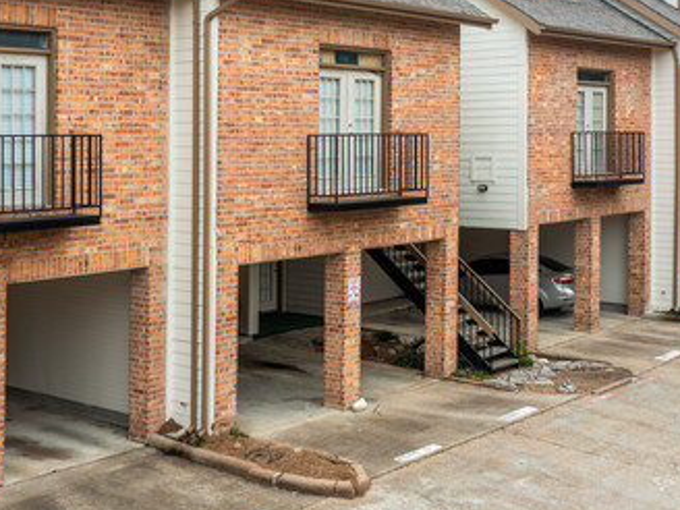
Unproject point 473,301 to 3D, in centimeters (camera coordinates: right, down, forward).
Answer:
(273, 94, 2022)

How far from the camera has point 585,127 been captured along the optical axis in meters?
21.1

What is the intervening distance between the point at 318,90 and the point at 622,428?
6.66 m

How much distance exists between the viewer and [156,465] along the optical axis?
12.5m

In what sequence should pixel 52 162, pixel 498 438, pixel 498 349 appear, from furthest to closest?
pixel 498 349 > pixel 498 438 > pixel 52 162

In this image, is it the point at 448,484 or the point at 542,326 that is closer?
the point at 448,484

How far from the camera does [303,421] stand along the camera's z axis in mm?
14608

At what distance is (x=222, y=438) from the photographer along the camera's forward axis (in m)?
13.1

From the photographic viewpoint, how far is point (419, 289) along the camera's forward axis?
1876cm

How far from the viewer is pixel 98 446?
1320 centimetres

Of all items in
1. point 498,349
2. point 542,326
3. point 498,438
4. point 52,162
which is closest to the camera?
point 52,162

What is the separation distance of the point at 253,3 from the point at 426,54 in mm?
4013

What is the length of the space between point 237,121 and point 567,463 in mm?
6266

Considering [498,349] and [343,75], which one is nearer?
[343,75]

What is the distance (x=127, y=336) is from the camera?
1375 centimetres

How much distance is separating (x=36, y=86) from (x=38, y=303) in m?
4.43

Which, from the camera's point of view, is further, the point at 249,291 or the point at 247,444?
the point at 249,291

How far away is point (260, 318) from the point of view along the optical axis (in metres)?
22.5

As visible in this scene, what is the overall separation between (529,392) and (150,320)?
6703 mm

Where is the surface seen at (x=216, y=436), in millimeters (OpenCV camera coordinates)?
(-1637, 2391, 13153)

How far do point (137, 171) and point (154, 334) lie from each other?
2223 millimetres

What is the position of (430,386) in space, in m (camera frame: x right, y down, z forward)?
(1.53, 2.23, 16.94)

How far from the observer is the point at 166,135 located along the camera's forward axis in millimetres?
13241
